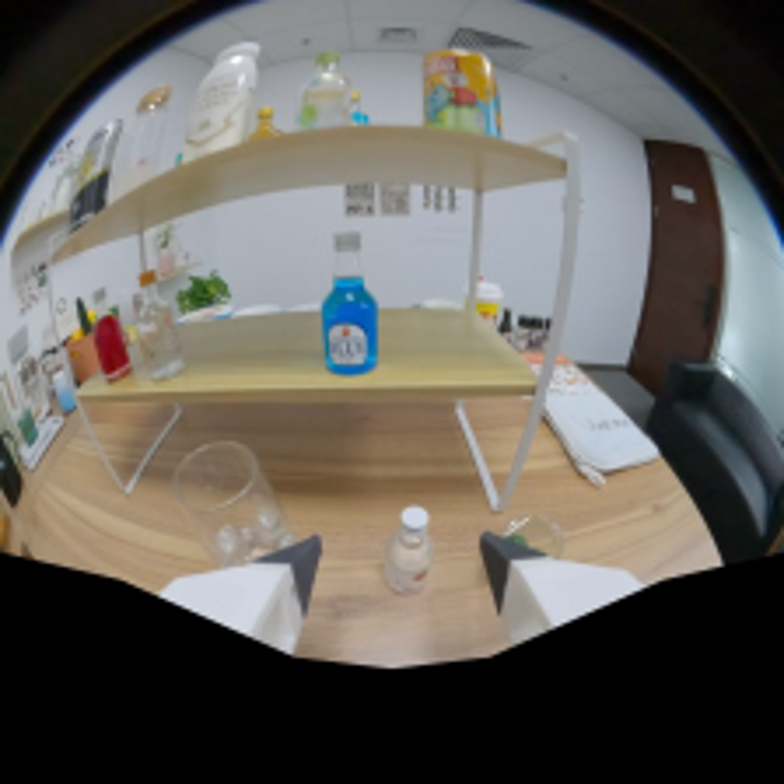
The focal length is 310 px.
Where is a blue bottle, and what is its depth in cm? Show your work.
Pixel: (348, 313)
Edges: (323, 302), (372, 302)
Apparent span = 372 − 323 = 49 px
Real span ≈ 3.4 cm
Depth = focal length × real span / apparent span = 310 × 3.4 / 49 = 21.5 cm
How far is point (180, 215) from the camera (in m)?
0.258
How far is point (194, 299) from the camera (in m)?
1.188
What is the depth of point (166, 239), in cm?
99.4
